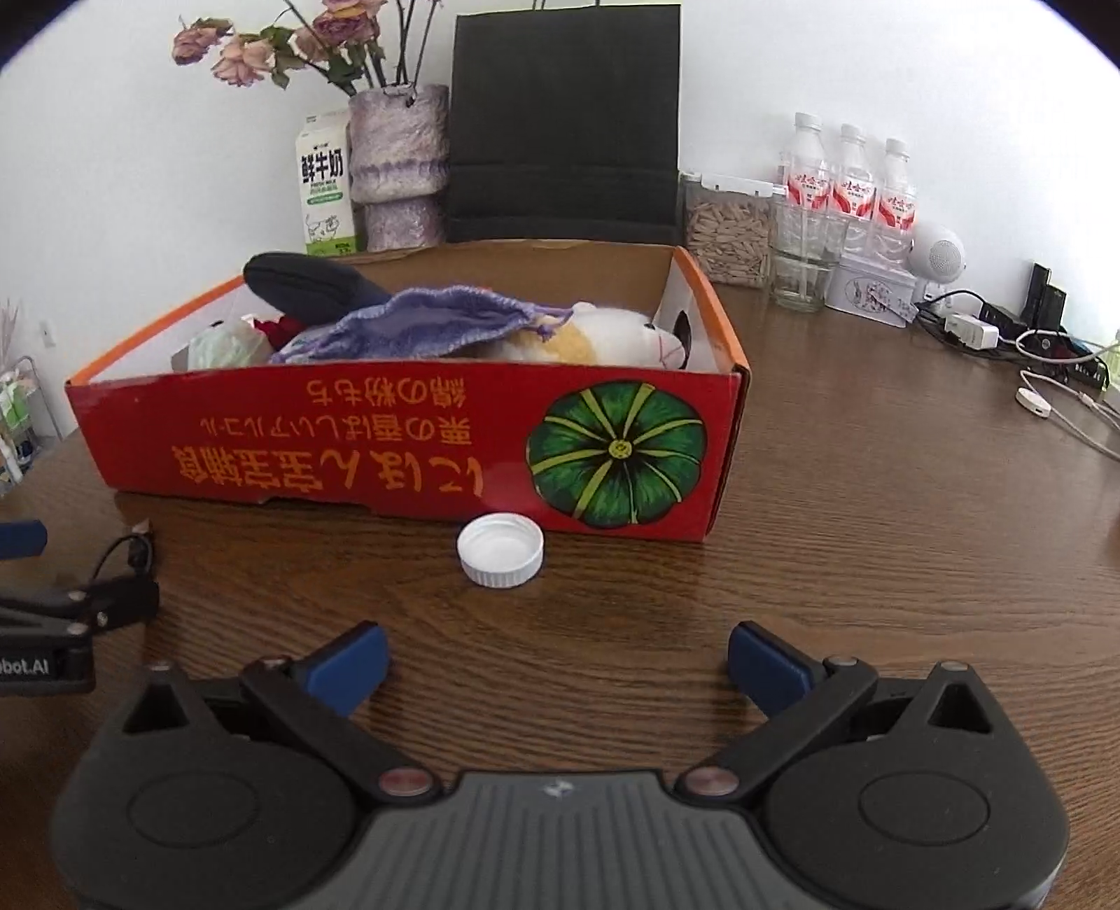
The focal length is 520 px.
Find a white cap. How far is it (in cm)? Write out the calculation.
Location: (501, 550)
Opposite edges: (457, 550), (543, 550)
Size in pixels = 543 - 457 = 86 px
Physical size ≈ 3.0 cm
Depth = focal length · physical size / size in pixels = 520 · 3.0 / 86 = 18.1 cm
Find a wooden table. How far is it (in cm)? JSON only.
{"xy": [876, 533], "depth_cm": 20.0}
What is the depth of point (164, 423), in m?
0.181
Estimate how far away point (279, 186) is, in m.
0.616
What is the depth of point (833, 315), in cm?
46.9
